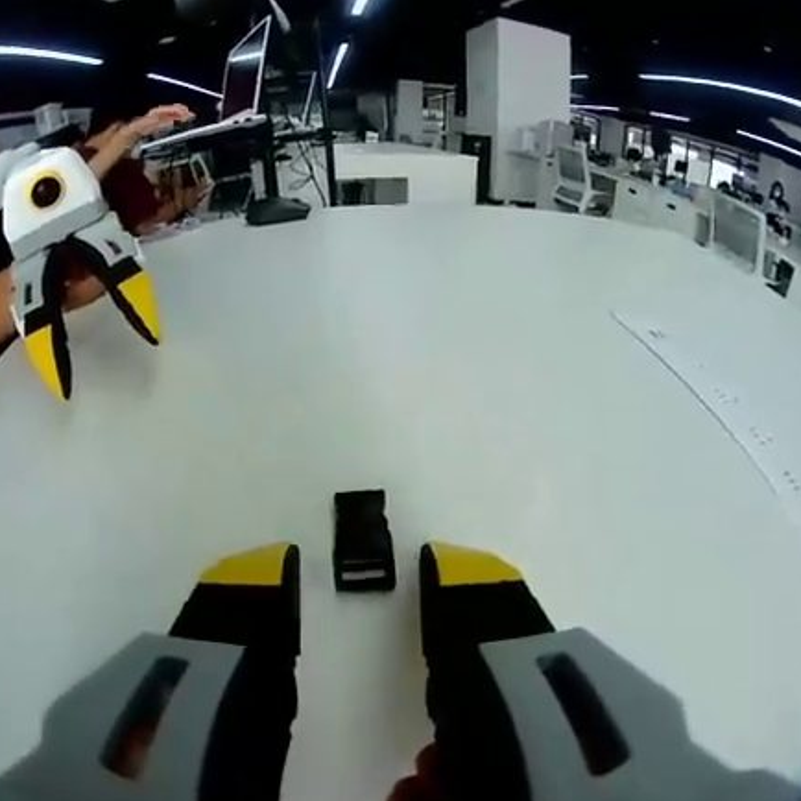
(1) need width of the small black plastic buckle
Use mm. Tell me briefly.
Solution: Something like 20 millimeters.
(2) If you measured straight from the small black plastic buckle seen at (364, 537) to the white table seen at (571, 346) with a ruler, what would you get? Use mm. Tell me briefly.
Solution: approx 204 millimeters
